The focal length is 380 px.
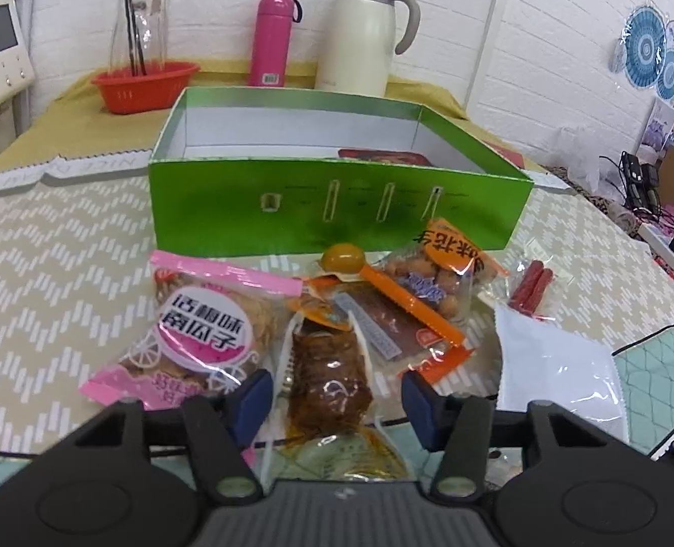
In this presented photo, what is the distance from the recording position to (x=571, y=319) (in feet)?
0.812

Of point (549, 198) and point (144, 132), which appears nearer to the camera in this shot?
point (144, 132)

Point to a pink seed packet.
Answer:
[206,340]

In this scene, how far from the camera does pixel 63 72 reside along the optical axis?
49.8 centimetres

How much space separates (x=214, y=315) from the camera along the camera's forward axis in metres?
0.154

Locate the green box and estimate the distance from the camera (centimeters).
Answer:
(337,204), 23.4 centimeters

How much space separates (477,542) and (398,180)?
0.709 feet

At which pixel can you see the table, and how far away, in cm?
[35,264], 20.0 cm

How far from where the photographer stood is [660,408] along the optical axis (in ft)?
0.604

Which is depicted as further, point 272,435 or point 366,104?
point 366,104

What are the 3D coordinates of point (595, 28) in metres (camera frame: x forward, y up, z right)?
(0.697, 0.707, 0.718)

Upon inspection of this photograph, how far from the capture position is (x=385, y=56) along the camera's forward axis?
1.900 feet

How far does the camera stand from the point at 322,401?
14.8cm

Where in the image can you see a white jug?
[367, 33]

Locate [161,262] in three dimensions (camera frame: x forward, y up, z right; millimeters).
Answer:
(175, 6, -89)

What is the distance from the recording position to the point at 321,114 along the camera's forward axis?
0.393 meters

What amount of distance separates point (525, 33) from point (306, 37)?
537mm

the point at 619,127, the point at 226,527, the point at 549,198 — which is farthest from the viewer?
the point at 619,127

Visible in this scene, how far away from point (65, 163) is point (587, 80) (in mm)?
1218

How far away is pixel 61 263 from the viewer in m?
0.207

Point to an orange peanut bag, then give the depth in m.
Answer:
(437, 280), 0.206 m

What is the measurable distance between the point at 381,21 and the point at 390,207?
486 millimetres
